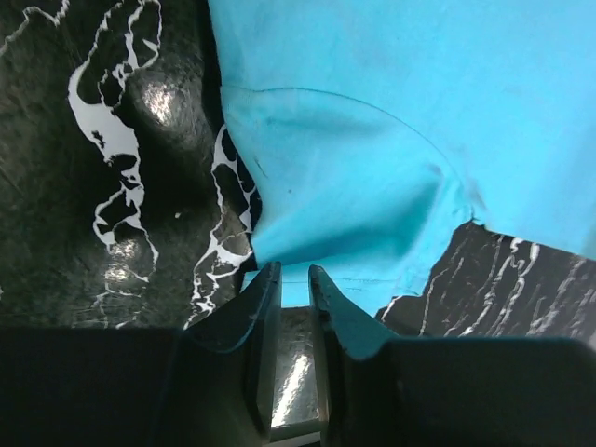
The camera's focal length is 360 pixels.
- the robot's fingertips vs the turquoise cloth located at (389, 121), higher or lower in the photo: lower
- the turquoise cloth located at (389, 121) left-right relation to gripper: right
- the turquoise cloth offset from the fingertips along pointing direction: 8cm
